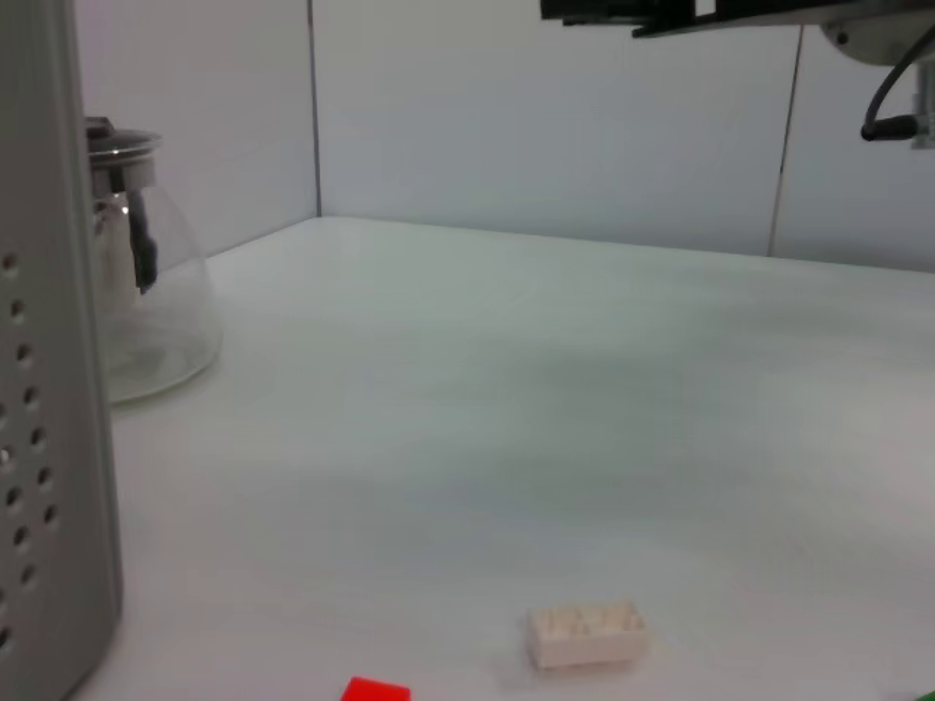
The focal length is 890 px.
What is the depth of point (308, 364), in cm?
47.0
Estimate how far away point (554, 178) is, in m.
0.750
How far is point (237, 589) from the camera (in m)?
0.286
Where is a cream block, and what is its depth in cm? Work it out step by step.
Location: (586, 638)
Endpoints: (528, 640), (648, 630)
Span in pixels = √((648 − 528)² + (640 − 630)²) = 120 px
Physical span ≈ 3.4 cm
Depth = focal length × physical span ÷ span in pixels = 890 × 3.4 ÷ 120 = 25.2 cm
